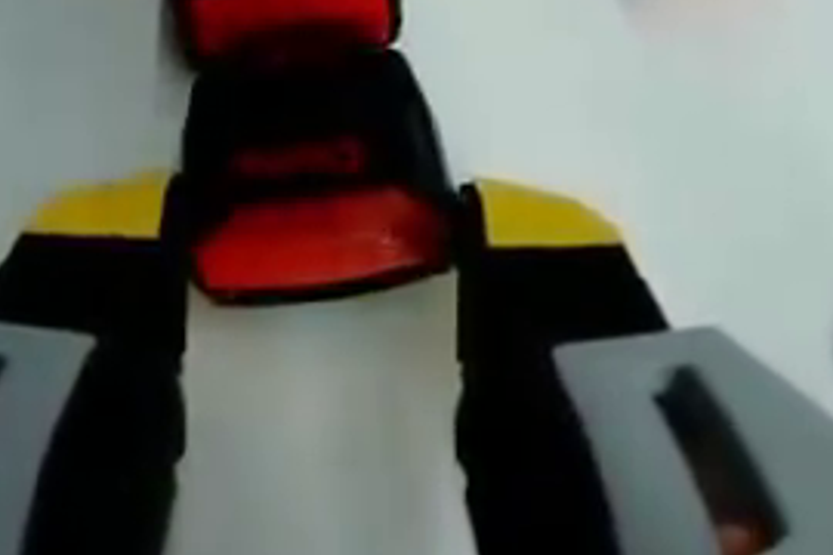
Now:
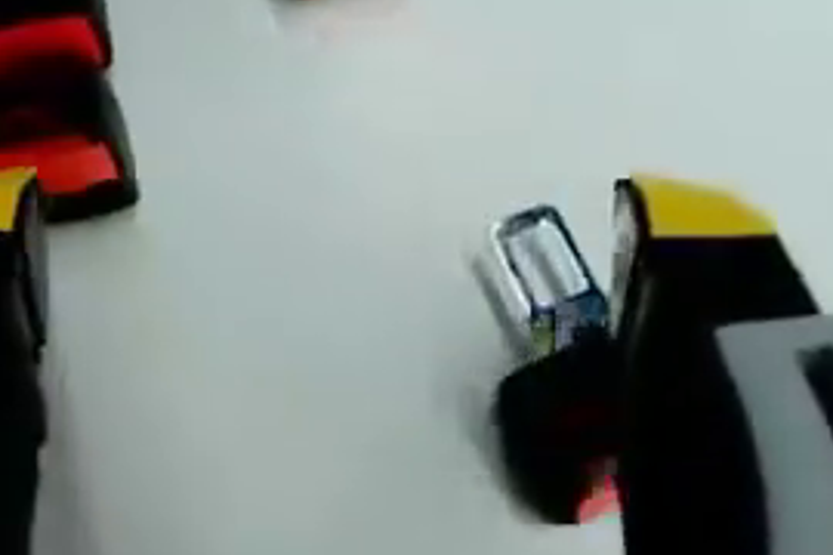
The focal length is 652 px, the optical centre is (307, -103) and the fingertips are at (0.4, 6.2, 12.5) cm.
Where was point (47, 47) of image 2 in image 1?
[321, 14]
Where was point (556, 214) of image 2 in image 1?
out of view
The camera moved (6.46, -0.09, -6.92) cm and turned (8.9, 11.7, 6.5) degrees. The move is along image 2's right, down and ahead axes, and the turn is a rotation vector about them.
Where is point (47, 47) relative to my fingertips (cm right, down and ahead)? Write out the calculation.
Match in image 1: (321, 14)
Lens distortion: too large to triangulate
Estimated depth ≈ 19.8 cm
Right of the camera ≈ -8.5 cm
Down from the camera ≈ 4.9 cm
From the fingertips = (right, down, depth) - fingertips = (-8.5, 4.9, 19.8) - (0.4, 6.2, 12.5) = (-8.9, -1.3, 7.3) cm
Would closing now pinch that exact spot? no
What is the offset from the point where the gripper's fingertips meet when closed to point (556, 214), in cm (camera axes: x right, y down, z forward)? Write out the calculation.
Match in image 1: out of view, so can't triangulate
Estimated depth ≈ 15.7 cm
Right of the camera ≈ 6.9 cm
Down from the camera ≈ 8.8 cm
From the fingertips = (right, down, depth) - fingertips = (6.9, 8.8, 15.7) - (0.4, 6.2, 12.5) = (6.5, 2.6, 3.2) cm
Would closing now pinch that exact spot? no
